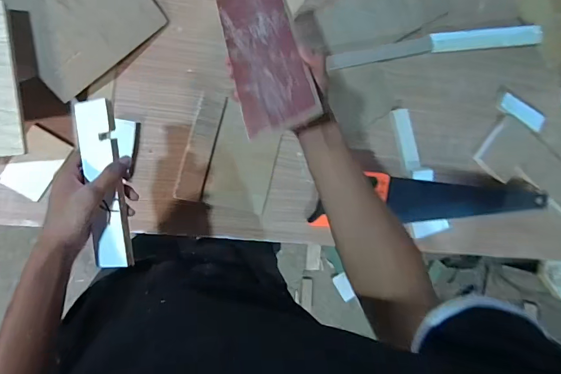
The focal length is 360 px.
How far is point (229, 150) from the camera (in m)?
0.675
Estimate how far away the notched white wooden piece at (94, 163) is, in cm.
44.1
